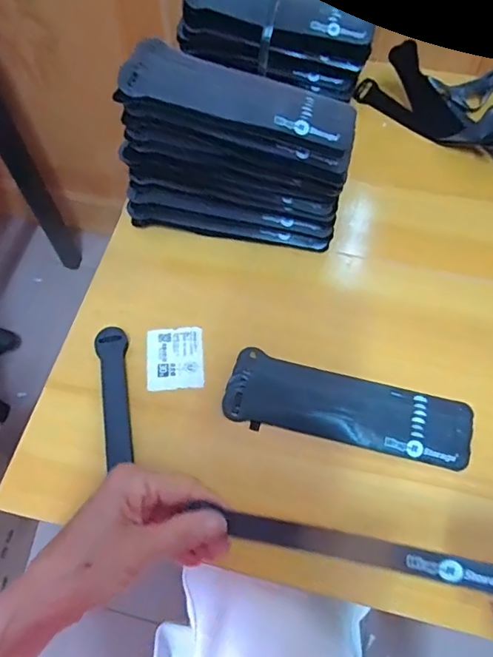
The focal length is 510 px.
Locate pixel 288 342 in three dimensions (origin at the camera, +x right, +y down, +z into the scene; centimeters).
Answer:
(3.8, 1.2, 46.0)

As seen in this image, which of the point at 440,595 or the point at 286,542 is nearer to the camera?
the point at 286,542

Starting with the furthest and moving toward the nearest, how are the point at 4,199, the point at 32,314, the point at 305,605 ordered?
the point at 4,199 > the point at 32,314 > the point at 305,605

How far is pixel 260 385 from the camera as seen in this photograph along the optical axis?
1.414 feet

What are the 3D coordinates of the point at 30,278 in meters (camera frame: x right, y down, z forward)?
(-0.461, -0.107, 1.083)

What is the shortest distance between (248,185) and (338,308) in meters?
0.143

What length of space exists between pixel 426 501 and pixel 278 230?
0.276 metres

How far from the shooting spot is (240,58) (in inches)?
22.23

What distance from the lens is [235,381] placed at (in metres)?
0.432

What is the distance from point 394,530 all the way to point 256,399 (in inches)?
5.88

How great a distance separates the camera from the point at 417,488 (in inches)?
15.93

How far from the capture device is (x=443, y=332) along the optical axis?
0.490 m

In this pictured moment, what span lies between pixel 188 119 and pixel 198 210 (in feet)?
0.299

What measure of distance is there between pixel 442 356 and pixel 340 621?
0.804 feet

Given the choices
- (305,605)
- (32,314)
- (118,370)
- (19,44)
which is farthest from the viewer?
(32,314)

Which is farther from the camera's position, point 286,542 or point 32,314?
point 32,314

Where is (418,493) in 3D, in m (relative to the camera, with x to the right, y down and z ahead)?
(0.137, 0.131, 0.404)

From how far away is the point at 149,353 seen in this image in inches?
17.74

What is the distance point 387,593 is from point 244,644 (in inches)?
4.54

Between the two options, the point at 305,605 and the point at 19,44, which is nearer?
the point at 305,605

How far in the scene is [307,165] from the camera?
17.75 inches

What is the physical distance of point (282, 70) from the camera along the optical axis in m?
0.584

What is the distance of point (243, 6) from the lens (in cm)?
53.4
